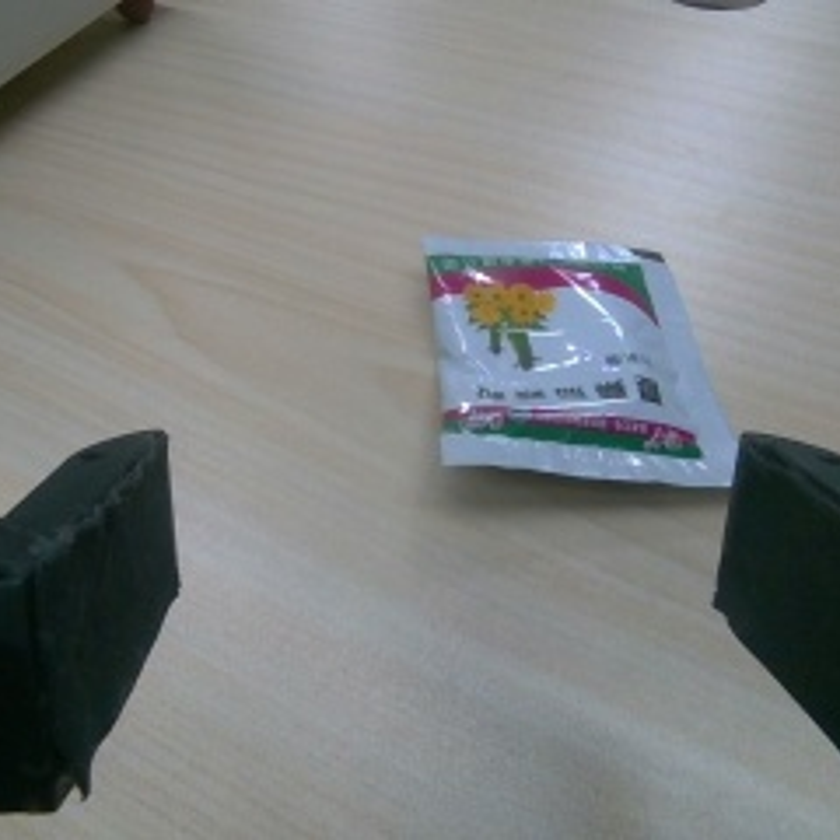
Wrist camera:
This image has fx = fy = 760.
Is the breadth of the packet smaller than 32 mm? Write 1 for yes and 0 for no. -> 0
